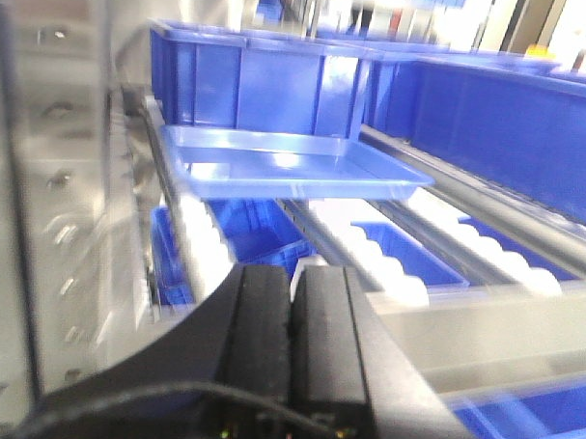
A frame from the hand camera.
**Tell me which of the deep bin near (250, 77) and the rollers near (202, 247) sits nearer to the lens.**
the rollers

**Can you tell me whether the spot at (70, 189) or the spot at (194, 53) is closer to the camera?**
the spot at (70, 189)

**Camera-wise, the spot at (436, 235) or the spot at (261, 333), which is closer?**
the spot at (261, 333)

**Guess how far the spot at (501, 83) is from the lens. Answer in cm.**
71.5 cm

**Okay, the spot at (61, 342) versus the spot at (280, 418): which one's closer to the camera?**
the spot at (280, 418)

